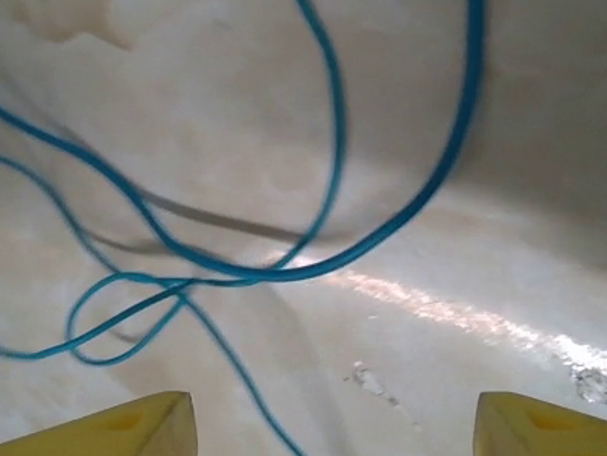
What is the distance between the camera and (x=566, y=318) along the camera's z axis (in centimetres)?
12.0

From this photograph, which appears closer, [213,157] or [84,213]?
[213,157]

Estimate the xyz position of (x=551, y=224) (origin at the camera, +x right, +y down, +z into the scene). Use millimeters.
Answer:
(49, -1, 115)

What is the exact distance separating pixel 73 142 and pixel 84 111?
1.1cm

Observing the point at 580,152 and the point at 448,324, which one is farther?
the point at 448,324

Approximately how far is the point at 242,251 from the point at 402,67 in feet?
0.210

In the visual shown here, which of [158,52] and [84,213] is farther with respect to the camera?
[84,213]

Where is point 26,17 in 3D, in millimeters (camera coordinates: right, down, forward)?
(-78, -60, 169)

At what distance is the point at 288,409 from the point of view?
0.165 metres

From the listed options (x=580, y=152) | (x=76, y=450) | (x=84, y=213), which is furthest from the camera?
(x=84, y=213)

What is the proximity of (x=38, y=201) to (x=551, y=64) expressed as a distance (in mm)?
155

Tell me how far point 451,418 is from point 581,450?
0.237 ft

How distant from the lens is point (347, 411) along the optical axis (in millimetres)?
155

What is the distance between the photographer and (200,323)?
0.172m

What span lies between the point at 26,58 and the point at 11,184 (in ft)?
0.142

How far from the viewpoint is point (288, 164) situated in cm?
14.1

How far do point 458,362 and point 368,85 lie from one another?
0.212 ft

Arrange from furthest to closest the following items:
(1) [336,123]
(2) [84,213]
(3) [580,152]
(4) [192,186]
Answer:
1. (2) [84,213]
2. (4) [192,186]
3. (1) [336,123]
4. (3) [580,152]

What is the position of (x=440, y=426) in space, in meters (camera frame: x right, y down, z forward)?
(0.033, 0.047, 0.143)

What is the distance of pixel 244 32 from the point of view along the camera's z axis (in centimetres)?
13.6

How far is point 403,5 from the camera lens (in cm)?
11.6

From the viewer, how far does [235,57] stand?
140mm

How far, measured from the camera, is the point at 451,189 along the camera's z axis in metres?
0.123
